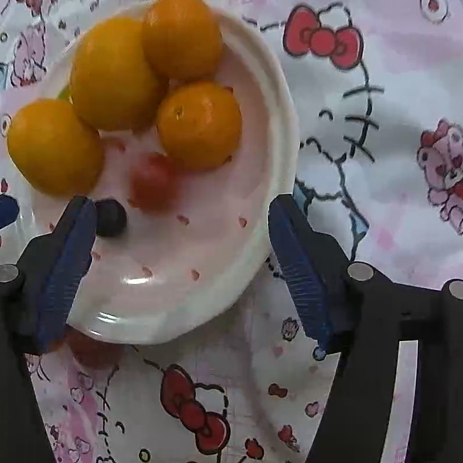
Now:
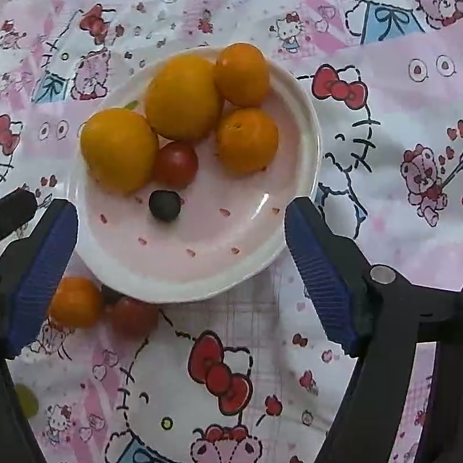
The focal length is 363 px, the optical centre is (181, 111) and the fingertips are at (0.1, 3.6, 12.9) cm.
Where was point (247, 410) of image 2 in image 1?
[225, 450]
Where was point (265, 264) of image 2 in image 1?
[236, 296]
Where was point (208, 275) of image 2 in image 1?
[169, 307]
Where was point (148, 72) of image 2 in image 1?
[76, 47]
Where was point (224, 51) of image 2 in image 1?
[153, 8]
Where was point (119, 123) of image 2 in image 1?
[44, 119]
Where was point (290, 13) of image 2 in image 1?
out of view
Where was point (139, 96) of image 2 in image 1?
[69, 79]
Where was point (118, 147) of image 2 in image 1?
[43, 149]
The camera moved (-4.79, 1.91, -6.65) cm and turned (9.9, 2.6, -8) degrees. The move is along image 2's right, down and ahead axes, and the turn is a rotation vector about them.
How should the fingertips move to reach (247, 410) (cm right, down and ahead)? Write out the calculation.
In image 1: (225, 450)
Lens distortion: too large to triangulate
Depth ≈ 16.0 cm
Right of the camera ≈ 4.0 cm
Down from the camera ≈ 18.0 cm
Offset = (right, down, depth) − fingertips = (4.0, 18.0, 16.0) − (0.1, 3.6, 12.9) = (3.9, 14.4, 3.1) cm
Would closing now pinch that exact spot? no
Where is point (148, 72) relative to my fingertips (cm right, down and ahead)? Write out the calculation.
In image 1: (76, 47)
Lens distortion: small
With the camera's turn undone = (76, 47) rotated by (-9.9, -2.6, 8) degrees = (66, 95)
Shift in x = 66 − 148 = -82 px
Pixels from centre = 66 − 181 = -115 px
Depth = (focal length × move right − pixels from centre × move ahead) ÷ shift = (363 × (-4.79) − (-115) × (-6.65)) ÷ (-82) = (-1738.77 − 764.75) ÷ (-82) = -2503.52 ÷ (-82) = 30.5 cm
Right of the camera = (x − centre x) × depth ÷ focal length = (148 − 181) × 30.5 ÷ 363 = -2.8 cm
Down from the camera = (y − centre y) × depth ÷ focal length = (72 − 111) × 30.5 ÷ 363 = -3.3 cm
Offset = (right, down, depth) − fingertips = (-2.8, -3.3, 30.5) − (0.1, 3.6, 12.9) = (-2.9, -6.9, 17.6) cm
Would closing now pinch that exact spot? no
